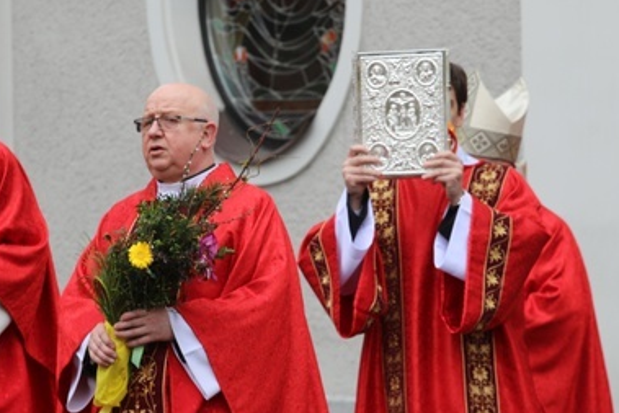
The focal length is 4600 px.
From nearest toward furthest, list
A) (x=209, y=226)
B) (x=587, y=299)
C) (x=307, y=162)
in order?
(x=209, y=226), (x=587, y=299), (x=307, y=162)

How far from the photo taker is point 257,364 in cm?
1294

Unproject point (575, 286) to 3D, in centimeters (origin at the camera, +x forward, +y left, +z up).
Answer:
(1502, -87, -26)

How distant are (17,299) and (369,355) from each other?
3.78 ft

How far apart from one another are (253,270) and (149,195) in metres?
0.50

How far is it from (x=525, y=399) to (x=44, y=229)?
1830mm

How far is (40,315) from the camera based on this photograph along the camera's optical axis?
15.0m

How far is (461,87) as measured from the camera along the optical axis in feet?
47.4

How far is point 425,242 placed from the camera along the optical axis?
559 inches

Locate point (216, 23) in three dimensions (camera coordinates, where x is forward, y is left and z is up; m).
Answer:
(23.67, 0.48, 0.94)

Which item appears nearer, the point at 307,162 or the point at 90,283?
the point at 90,283

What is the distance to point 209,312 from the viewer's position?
42.2 ft

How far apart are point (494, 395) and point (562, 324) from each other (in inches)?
26.1

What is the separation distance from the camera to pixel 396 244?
14.2 m

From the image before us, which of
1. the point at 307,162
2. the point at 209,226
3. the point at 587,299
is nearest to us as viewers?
the point at 209,226

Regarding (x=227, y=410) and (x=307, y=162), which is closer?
(x=227, y=410)

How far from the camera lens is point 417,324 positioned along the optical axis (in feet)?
46.7

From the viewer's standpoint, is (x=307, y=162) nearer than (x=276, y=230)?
No

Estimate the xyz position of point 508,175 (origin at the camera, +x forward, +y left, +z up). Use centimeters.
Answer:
(1458, -63, 10)

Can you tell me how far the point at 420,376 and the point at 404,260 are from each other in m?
0.37

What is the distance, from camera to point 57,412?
45.5 ft

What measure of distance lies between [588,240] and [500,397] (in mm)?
4498

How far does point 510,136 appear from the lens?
51.6 ft
